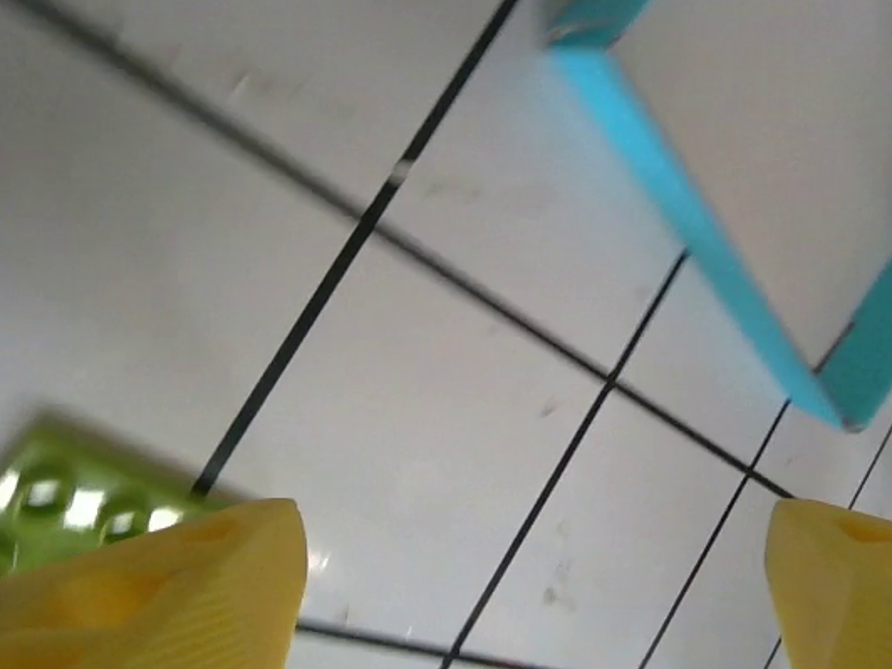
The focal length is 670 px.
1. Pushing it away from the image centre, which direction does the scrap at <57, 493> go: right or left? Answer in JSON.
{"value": "left"}
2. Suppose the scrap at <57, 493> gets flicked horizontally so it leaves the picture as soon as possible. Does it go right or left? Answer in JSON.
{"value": "left"}
